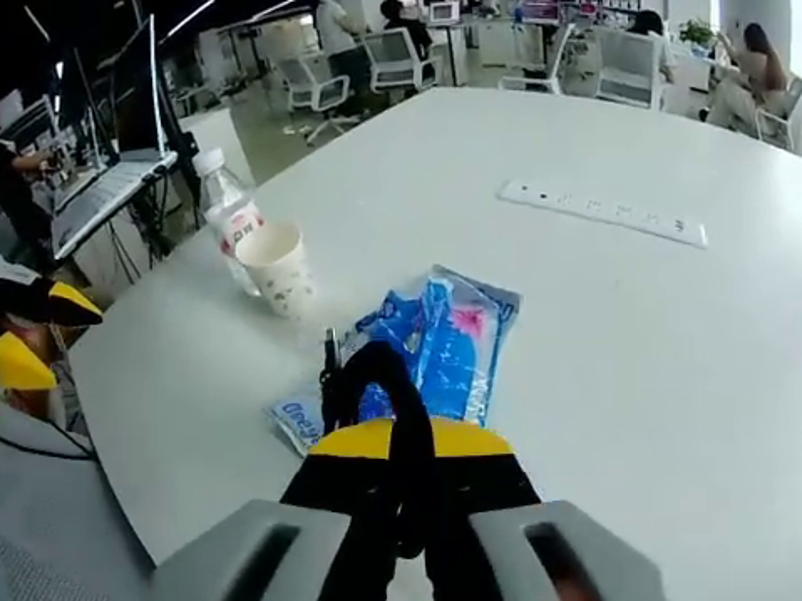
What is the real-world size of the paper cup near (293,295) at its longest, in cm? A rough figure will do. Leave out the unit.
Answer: 10
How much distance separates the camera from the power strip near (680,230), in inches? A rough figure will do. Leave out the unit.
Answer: 14
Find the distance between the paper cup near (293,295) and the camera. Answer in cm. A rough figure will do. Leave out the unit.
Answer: 34
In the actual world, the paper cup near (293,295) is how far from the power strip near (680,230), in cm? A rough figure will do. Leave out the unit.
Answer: 47
